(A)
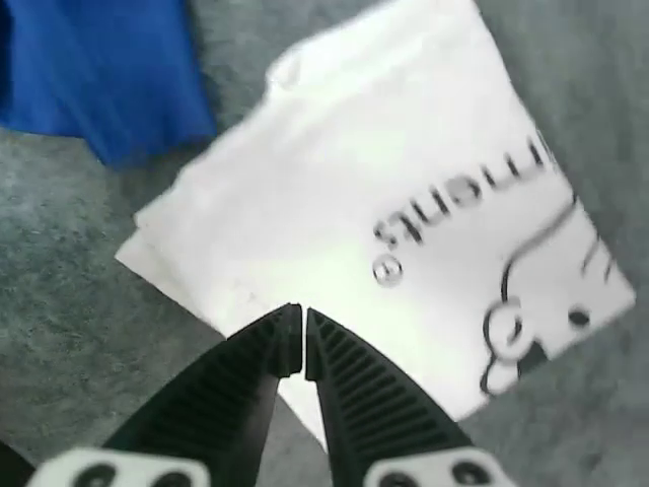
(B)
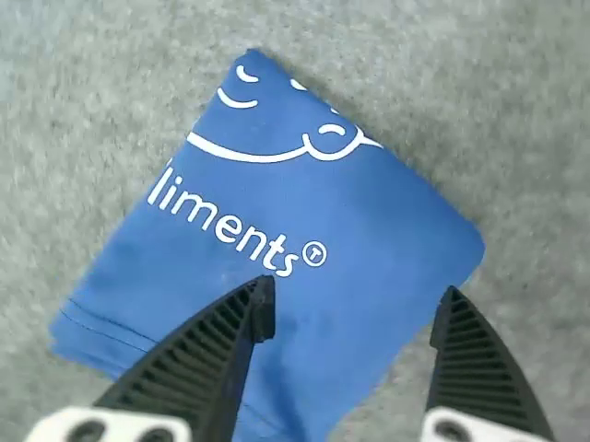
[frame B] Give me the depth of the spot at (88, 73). 21.4 centimetres
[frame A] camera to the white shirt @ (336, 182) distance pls 19.1 centimetres
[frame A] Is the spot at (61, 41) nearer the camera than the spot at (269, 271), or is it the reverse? the spot at (61, 41)
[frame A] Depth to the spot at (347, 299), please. 20.7 centimetres
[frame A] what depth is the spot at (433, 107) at 18.2 centimetres
